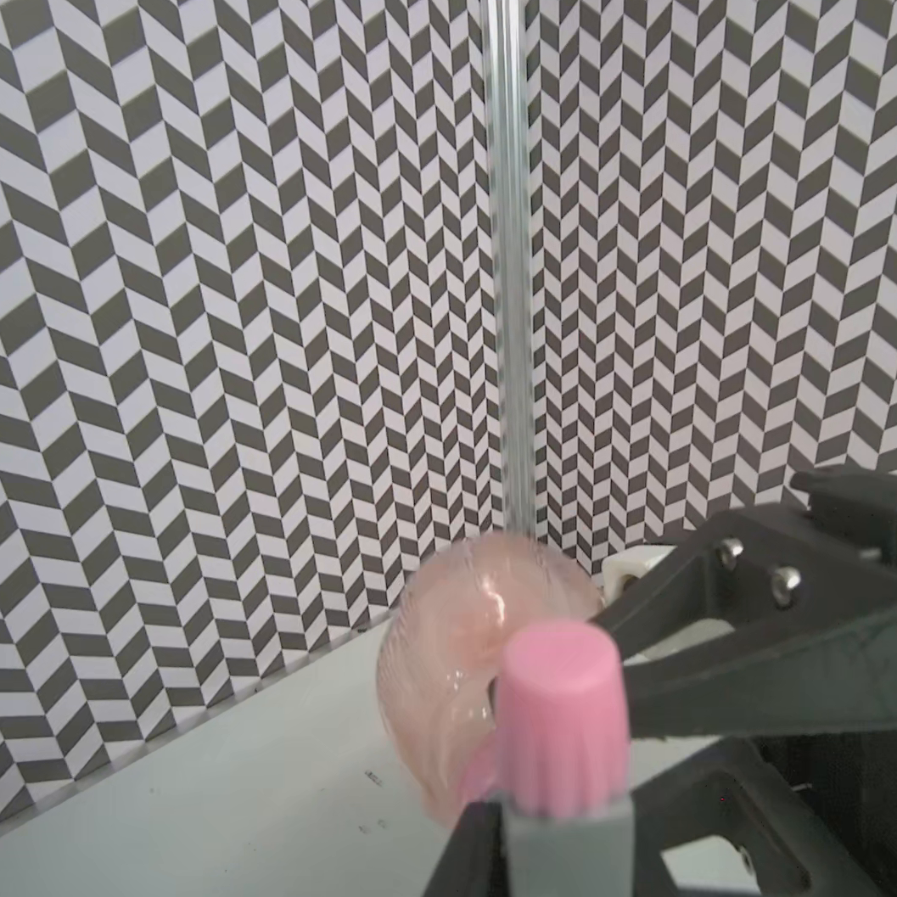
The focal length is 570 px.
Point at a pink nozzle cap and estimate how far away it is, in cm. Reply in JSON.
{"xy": [551, 771], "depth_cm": 6.7}
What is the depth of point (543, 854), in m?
0.066
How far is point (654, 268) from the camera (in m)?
0.570
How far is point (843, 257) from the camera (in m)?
0.458
